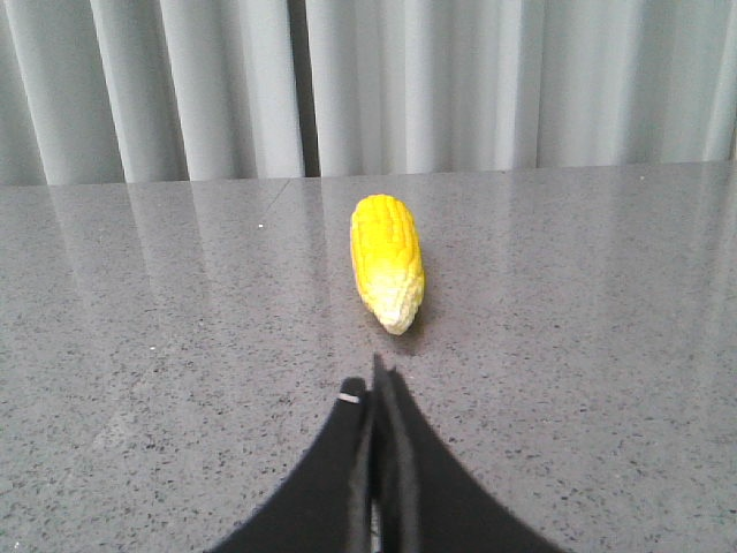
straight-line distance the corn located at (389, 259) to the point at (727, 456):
19.3 cm
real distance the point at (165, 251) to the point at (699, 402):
41.5 cm
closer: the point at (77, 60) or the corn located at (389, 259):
the corn located at (389, 259)
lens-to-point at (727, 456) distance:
23.4 cm
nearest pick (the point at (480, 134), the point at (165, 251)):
the point at (165, 251)
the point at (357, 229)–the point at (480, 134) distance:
36.6 cm
